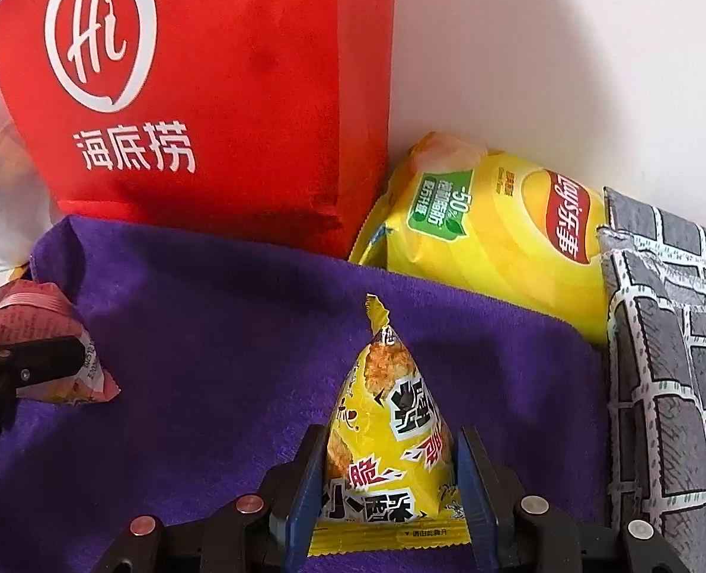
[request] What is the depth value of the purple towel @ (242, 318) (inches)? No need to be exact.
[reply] ~7 inches
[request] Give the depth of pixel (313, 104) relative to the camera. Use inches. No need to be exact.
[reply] ~4 inches
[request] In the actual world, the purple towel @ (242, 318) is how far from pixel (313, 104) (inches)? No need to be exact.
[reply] ~4 inches
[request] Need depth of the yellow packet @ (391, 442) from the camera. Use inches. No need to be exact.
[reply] ~4 inches
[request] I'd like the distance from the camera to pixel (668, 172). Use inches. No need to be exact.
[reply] ~7 inches
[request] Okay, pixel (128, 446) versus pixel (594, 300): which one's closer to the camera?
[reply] pixel (128, 446)
